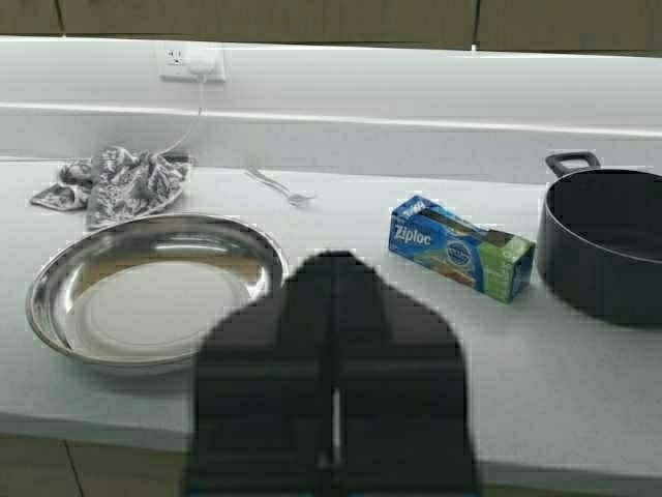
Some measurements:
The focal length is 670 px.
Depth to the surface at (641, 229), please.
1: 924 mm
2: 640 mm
1
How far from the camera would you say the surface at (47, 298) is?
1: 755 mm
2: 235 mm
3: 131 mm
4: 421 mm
1
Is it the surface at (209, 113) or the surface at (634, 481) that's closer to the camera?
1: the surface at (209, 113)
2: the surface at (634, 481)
2
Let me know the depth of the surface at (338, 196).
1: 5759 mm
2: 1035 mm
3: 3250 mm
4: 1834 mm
2
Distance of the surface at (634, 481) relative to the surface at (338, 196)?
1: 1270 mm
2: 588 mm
2
